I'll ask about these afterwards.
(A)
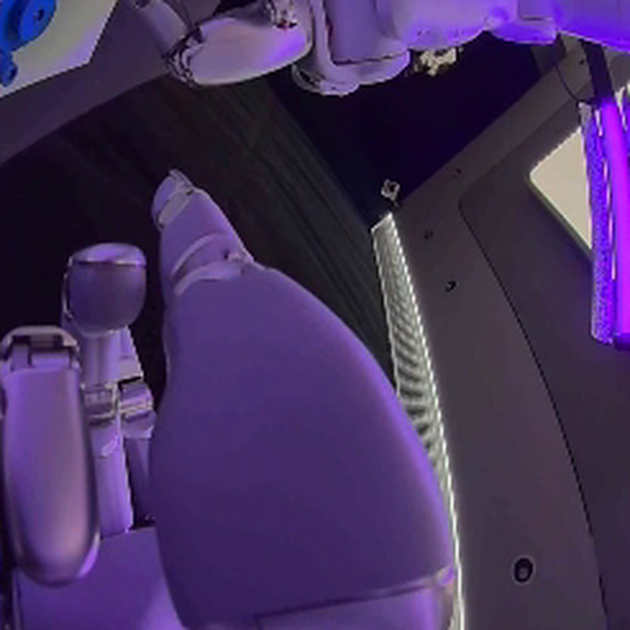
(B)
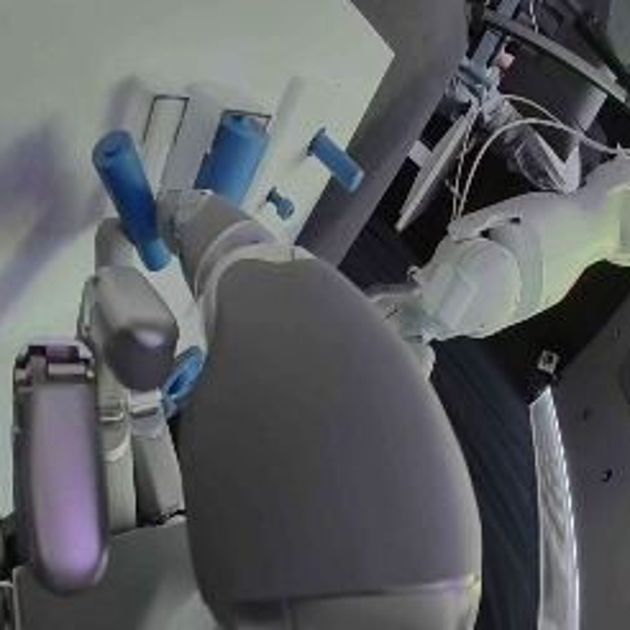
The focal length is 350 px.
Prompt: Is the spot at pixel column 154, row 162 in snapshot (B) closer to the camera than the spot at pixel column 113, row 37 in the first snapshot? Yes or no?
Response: yes

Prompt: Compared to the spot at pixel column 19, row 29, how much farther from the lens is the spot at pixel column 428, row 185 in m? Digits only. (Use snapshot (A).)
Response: 2.74

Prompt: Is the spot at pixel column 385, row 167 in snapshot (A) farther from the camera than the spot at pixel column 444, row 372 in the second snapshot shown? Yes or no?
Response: yes

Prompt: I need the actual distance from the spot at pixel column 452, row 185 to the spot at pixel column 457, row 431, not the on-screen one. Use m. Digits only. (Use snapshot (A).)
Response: 1.56

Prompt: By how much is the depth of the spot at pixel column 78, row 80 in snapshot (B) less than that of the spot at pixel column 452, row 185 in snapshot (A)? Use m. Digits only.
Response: 2.60

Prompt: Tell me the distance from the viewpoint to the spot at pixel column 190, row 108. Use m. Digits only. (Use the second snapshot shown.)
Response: 0.13

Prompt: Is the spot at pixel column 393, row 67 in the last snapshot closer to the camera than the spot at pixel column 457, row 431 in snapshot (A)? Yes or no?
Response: yes

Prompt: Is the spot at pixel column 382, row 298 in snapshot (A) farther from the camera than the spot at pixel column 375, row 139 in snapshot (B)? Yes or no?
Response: yes

